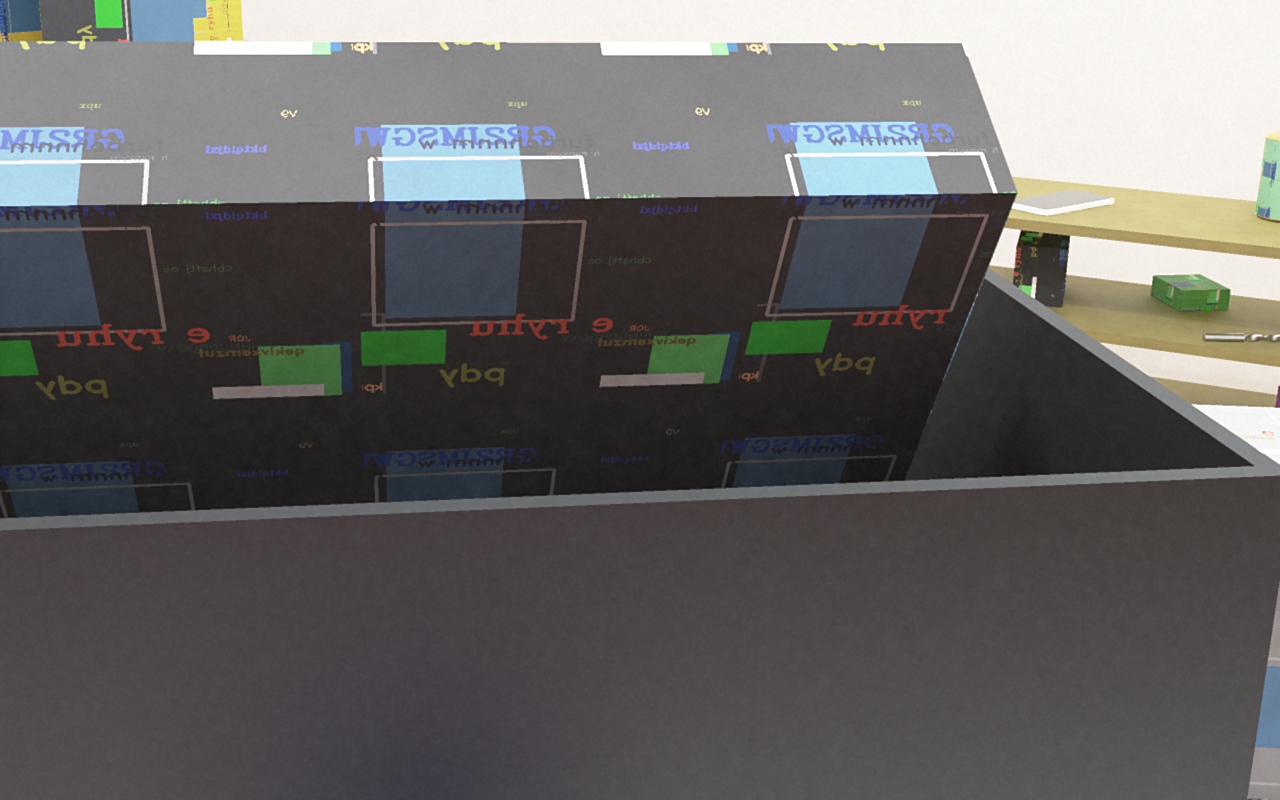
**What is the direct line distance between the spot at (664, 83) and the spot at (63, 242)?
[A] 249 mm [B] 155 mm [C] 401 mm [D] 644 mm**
B

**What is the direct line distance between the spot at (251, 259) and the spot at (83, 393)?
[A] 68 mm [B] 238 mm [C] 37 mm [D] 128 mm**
A

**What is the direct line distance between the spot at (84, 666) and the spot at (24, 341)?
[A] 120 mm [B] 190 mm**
A

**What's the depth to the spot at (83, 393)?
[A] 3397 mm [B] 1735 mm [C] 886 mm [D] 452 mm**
D

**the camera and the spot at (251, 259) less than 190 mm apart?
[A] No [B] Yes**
A

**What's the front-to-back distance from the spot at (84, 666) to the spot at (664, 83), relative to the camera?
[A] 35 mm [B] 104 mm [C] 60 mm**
B

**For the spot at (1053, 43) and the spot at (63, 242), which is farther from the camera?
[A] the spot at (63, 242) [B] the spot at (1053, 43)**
B

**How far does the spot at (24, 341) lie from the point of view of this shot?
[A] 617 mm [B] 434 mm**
B

